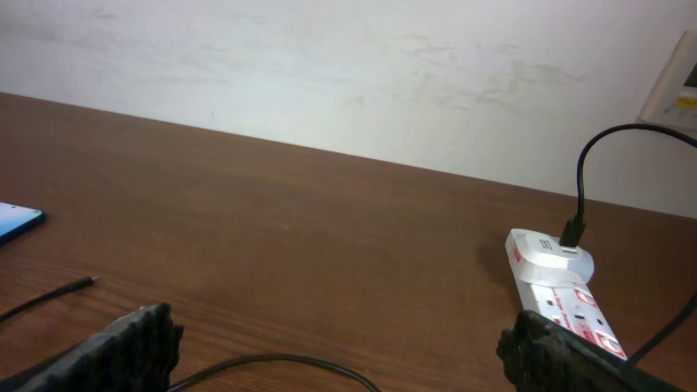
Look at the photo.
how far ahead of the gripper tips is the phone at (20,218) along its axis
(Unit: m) Approx. 0.252 m.
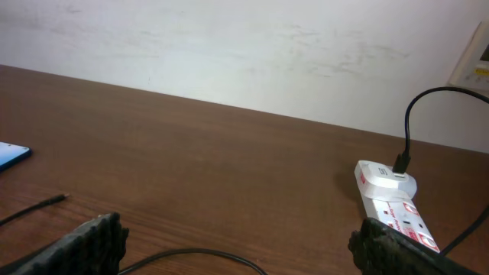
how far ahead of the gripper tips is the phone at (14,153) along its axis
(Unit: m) Approx. 0.251 m.
